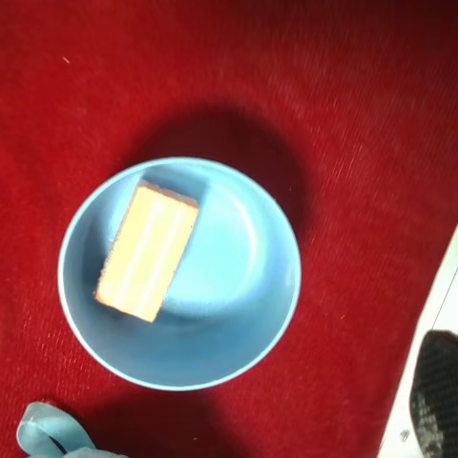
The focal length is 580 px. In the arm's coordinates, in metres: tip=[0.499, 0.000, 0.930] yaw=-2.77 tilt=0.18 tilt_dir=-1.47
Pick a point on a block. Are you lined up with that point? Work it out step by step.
Block: at (156, 229)
Spot straight below the gripper: (162, 214)
Gap right in the image ≈ -0.003 m
Gap up in the image ≈ -0.008 m
Image right, in the arm's axes = (cos(yaw), sin(yaw)) = (cos(-2.77), sin(-2.77)) = (-0.932, -0.363)
Image up, in the arm's axes = (-sin(yaw), cos(yaw)) = (0.363, -0.932)
Move = gap right * image right + gap up * image up = -0.003 * (-0.932, -0.363) + (-0.008) * (0.363, -0.932) = (0.000, 0.009) m
New position = tip + move = (0.499, 0.000) + (0.000, 0.009) = (0.499, 0.009) m
Length of the move = sqrt(0.000^2 + 0.009^2) = 0.009 m
Lined up (within 0.02 m)? 0.009 < 0.02, so yes
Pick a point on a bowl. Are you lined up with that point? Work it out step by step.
Bowl: at (228, 309)
Spot straight below the gripper: (162, 214)
Gap right in the image ≈ 0.038 m
Gap up in the image ≈ -0.062 m
Image right, in the arm's axes = (cos(yaw), sin(yaw)) = (cos(-2.77), sin(-2.77)) = (-0.932, -0.363)
Image up, in the arm's axes = (-sin(yaw), cos(yaw)) = (0.363, -0.932)
Move = gap right * image right + gap up * image up = 0.038 * (-0.932, -0.363) + (-0.062) * (0.363, -0.932) = (-0.058, 0.044) m
New position = tip + move = (0.499, 0.000) + (-0.058, 0.044) = (0.441, 0.044) m
Length of the move = sqrt((-0.058)^2 + 0.044^2) = 0.073 m
Lined up (within 0.02 m)? 0.073 >= 0.02, so no
